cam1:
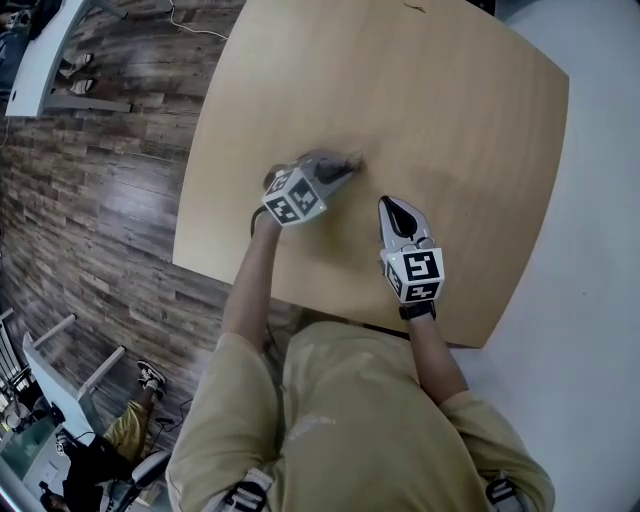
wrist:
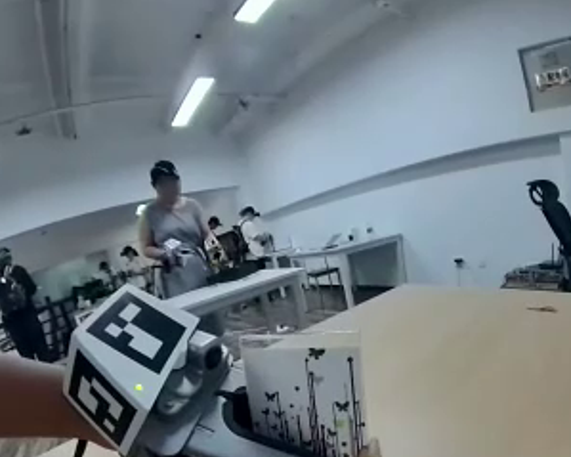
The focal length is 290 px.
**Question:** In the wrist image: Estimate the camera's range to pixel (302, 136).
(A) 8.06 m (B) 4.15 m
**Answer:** B

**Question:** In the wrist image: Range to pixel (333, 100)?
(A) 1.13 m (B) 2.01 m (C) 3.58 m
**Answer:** C

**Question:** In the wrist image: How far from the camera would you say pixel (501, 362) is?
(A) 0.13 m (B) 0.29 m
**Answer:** B

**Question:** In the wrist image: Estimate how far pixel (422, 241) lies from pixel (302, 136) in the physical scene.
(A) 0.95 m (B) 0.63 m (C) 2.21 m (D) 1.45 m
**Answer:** C

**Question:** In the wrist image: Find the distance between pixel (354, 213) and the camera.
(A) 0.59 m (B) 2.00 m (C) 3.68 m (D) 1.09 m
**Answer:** C

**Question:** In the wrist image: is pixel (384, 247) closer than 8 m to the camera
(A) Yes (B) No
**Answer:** A

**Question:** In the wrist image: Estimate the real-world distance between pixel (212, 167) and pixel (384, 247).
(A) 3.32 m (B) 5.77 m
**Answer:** A

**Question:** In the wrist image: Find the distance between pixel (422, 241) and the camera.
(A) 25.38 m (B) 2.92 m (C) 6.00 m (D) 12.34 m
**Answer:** B

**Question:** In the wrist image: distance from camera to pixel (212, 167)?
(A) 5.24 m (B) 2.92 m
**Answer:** A

